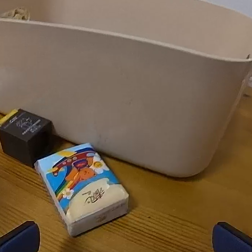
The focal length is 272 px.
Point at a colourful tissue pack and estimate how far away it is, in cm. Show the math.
Pixel: (83, 187)
Edges: (53, 201), (112, 171)
Span in pixels = √((112 - 53)² + (201 - 171)²) = 66 px
True span ≈ 4.9 cm
Depth = focal length · true span / span in pixels = 272 · 4.9 / 66 = 20.2 cm
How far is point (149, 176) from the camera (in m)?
0.233
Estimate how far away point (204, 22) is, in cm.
29.4
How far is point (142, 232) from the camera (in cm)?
19.5
